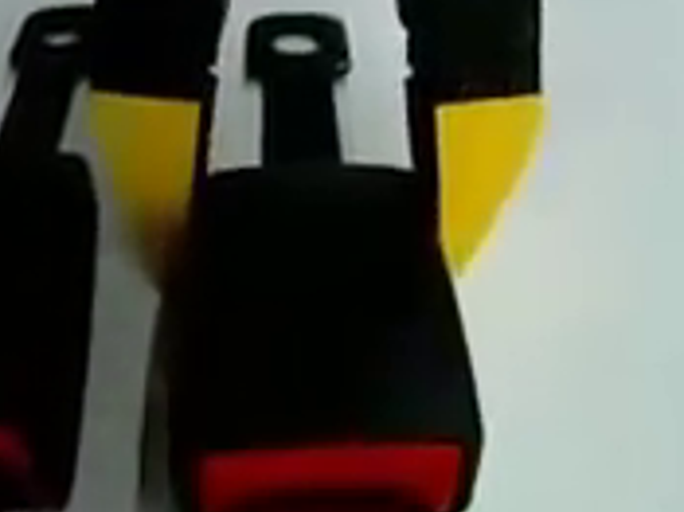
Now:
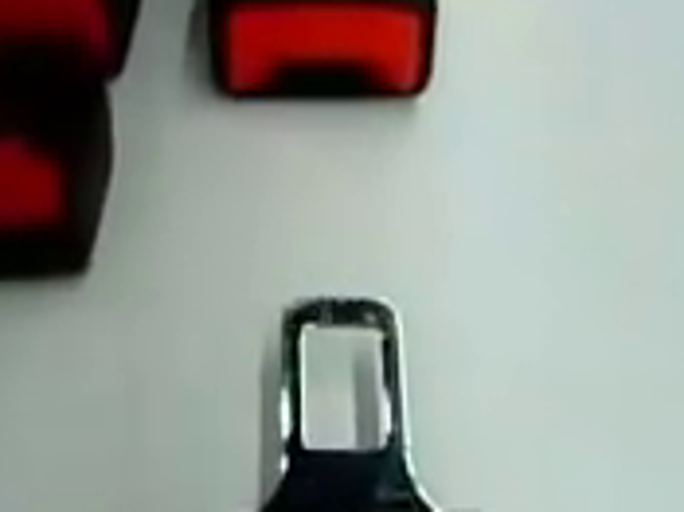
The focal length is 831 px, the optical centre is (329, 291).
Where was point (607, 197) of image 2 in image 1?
out of view
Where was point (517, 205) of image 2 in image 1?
out of view
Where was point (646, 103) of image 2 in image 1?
out of view
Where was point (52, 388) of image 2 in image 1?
out of view
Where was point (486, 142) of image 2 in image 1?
out of view
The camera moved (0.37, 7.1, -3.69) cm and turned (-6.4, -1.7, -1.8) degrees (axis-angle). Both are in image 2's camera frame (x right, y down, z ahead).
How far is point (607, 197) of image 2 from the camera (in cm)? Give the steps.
Same point in image 1: out of view, so can't triangulate
Depth by eye ≈ 18.9 cm
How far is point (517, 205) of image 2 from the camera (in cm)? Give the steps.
Same point in image 1: out of view, so can't triangulate
Depth by eye ≈ 18.6 cm
